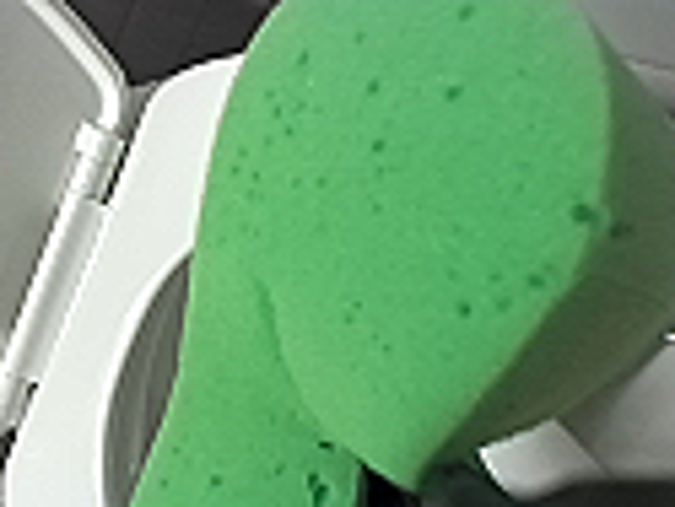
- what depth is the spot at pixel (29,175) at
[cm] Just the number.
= 27.3
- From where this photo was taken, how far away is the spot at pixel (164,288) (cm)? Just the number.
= 26.3
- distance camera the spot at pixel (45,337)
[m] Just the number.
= 0.288
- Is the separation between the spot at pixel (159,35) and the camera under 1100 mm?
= Yep.
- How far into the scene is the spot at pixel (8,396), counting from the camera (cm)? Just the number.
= 29.3
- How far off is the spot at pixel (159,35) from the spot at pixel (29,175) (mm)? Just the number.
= 385
